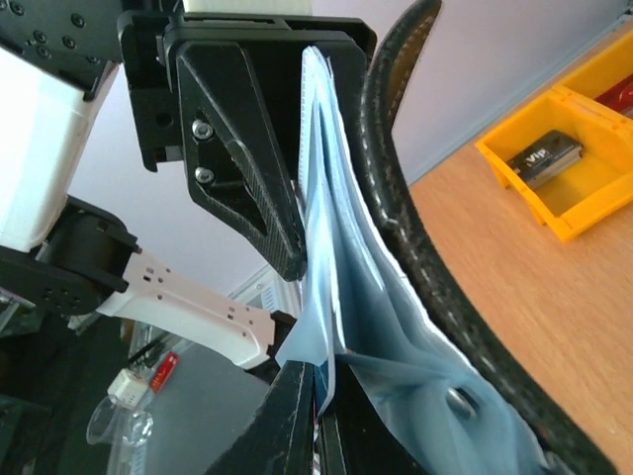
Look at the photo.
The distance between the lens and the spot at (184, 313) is 16 inches.
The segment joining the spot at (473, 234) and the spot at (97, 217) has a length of 19 inches.
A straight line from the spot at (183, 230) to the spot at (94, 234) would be 15 inches long.
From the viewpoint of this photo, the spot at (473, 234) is 22 inches away.
